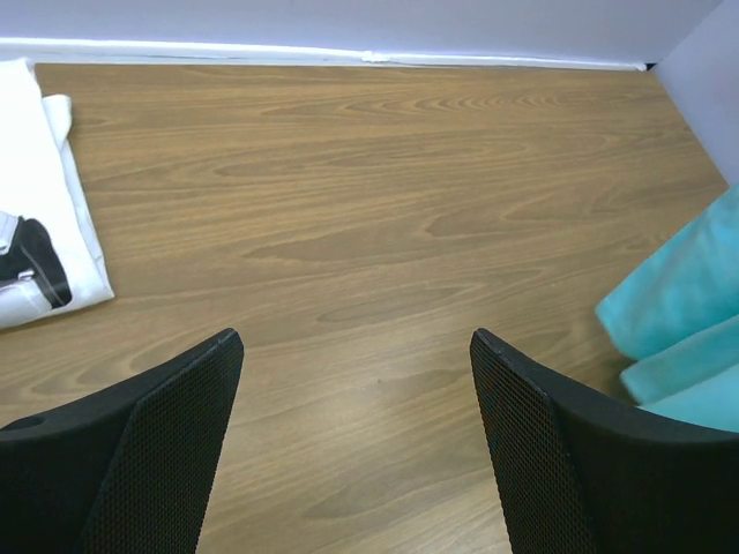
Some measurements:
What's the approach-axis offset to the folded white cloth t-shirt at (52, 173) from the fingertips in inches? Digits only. 8.0
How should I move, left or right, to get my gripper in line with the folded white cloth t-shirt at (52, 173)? left
